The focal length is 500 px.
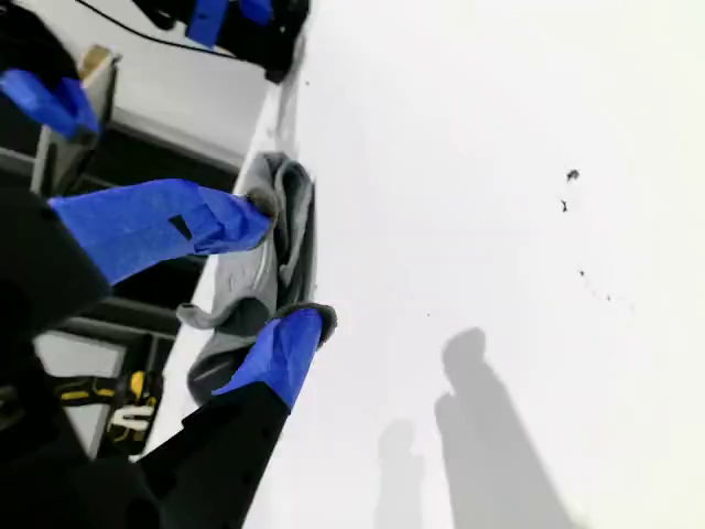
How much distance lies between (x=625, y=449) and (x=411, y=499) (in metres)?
0.075

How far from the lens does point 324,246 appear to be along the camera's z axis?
29.4 centimetres

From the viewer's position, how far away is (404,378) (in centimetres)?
17.9

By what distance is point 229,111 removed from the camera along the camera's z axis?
1.518 m

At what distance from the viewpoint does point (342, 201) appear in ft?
0.943

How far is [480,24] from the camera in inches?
7.70

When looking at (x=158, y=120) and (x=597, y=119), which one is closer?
(x=597, y=119)

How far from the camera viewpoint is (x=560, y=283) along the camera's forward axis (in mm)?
130

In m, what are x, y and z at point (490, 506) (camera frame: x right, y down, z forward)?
(0.035, 0.062, 0.128)

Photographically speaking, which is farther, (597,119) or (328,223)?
(328,223)

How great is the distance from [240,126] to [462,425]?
155.1cm

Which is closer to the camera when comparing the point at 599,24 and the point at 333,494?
the point at 599,24

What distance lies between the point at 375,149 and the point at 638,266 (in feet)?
0.562

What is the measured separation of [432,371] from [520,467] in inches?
1.85

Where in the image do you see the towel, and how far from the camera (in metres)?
[260, 291], 0.289 metres

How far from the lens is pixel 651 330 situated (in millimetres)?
105

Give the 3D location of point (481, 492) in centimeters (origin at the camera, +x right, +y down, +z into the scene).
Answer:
(3.3, 6.0, 13.2)

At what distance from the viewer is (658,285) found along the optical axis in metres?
0.106
